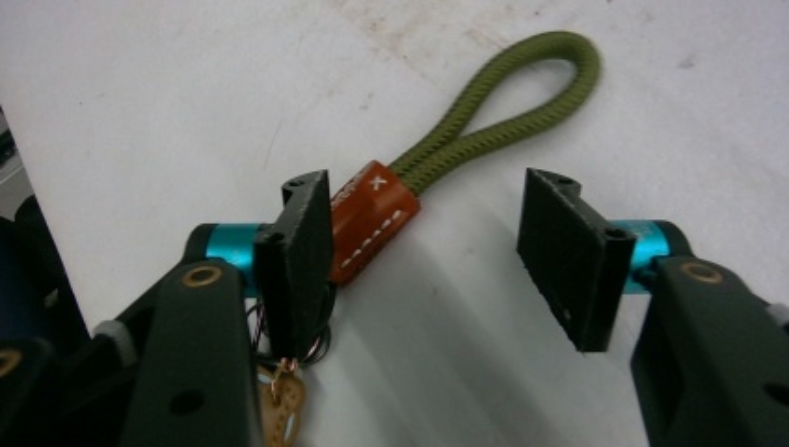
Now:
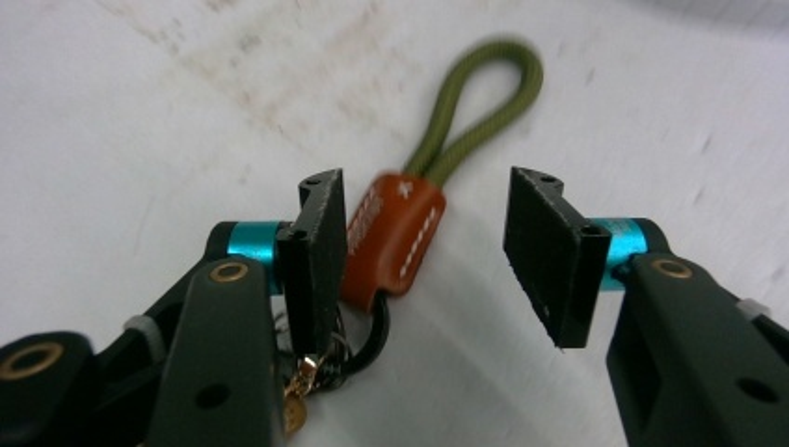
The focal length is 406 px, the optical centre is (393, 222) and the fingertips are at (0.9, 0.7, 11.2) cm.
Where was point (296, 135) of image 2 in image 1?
[420, 63]
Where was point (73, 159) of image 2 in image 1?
[218, 83]
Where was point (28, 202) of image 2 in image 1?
[182, 120]
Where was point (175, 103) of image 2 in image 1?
[306, 32]
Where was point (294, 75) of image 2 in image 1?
[422, 3]
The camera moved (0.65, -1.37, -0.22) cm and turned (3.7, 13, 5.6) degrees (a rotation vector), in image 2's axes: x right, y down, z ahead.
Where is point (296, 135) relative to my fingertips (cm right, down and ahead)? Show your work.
Match in image 1: (420, 63)
Lens distortion: small
Without the rotation = (420, 63) rotated by (-3.7, -13, -5.6) degrees = (313, 93)
Disparity in y = 93 − 135 = -42 px
Pixels from centre = 93 − 222 = -129 px
Depth = (focal length × move down − pixels from centre × move ahead) / disparity = (406 × (-1.37) − (-129) × (-0.22)) / (-42) = (-556.22 − 28.38) / (-42) = -584.6 / (-42) = 13.9 cm
Right of the camera = (x − centre x) × depth / focal length = (296 − 393) × 13.9 / 406 = -3.3 cm
Down from the camera = (y − centre y) × depth / focal length = (135 − 222) × 13.9 / 406 = -3.0 cm
Offset = (right, down, depth) − fingertips = (-3.3, -3.0, 13.9) − (0.9, 0.7, 11.2) = (-4.2, -3.7, 2.7) cm
Between the fingers? no
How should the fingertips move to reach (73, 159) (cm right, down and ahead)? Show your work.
Match in image 1: (218, 83)
Lens distortion: small
Without the rotation = (218, 83) rotated by (-3.7, -13, -5.6) degrees = (86, 119)
Disparity in y = 119 − 159 = -40 px
Pixels from centre = 119 − 222 = -103 px
Depth = (focal length × move down − pixels from centre × move ahead) / disparity = (406 × (-1.37) − (-103) × (-0.22)) / (-40) = (-556.22 − 22.66) / (-40) = -578.88 / (-40) = 14.5 cm
Right of the camera ≈ -11.6 cm
Down from the camera ≈ -2.3 cm
Offset = (right, down, depth) − fingertips = (-11.6, -2.3, 14.5) − (0.9, 0.7, 11.2) = (-12.5, -3.0, 3.3) cm
Between the fingers? no
